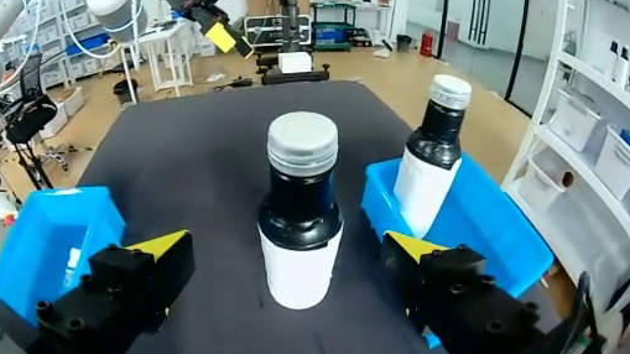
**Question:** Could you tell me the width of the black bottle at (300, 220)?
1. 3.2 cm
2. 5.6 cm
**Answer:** 2.

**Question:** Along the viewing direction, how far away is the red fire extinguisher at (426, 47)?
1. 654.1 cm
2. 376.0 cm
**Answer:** 2.

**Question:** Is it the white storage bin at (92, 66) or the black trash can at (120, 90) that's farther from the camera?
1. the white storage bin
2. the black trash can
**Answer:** 1.

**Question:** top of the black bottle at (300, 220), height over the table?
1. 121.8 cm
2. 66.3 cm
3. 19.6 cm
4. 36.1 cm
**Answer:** 3.

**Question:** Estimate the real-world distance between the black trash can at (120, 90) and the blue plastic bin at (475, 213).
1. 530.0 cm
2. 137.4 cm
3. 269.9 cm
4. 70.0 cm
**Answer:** 3.

